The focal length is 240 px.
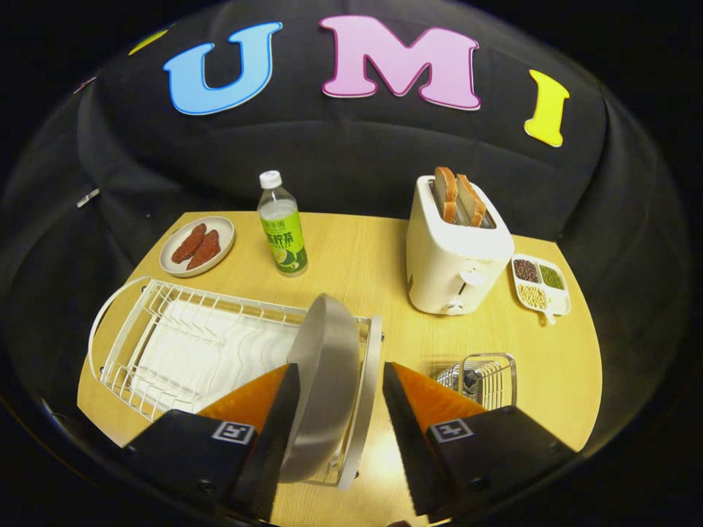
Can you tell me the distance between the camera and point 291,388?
0.364 feet

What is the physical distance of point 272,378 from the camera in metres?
0.117

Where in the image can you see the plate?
(327, 381)

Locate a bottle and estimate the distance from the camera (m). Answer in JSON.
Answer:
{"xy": [281, 224], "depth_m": 0.325}

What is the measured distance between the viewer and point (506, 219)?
2.016 feet

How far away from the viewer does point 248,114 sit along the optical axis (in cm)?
39.6

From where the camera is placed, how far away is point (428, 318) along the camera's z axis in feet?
1.175

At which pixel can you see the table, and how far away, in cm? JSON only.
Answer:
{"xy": [367, 257], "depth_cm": 46.1}

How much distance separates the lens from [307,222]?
548 millimetres

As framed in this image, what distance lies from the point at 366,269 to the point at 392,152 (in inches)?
12.25

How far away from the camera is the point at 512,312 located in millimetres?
357

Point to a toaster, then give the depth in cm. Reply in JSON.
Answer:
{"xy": [455, 253], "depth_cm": 25.7}

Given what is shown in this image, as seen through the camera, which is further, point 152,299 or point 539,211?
point 539,211

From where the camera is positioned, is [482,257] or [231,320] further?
[231,320]

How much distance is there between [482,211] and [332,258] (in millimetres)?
285

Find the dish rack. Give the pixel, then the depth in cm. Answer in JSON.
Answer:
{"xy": [192, 345], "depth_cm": 29.6}

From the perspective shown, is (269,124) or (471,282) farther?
(269,124)

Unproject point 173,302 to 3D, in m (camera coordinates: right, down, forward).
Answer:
(-0.330, 0.079, 0.349)

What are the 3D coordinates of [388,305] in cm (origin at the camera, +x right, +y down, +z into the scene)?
(6.0, 7.7, 37.8)

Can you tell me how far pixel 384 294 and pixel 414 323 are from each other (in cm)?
7.5

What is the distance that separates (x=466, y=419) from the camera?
2.52 inches

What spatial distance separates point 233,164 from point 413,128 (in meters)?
0.437
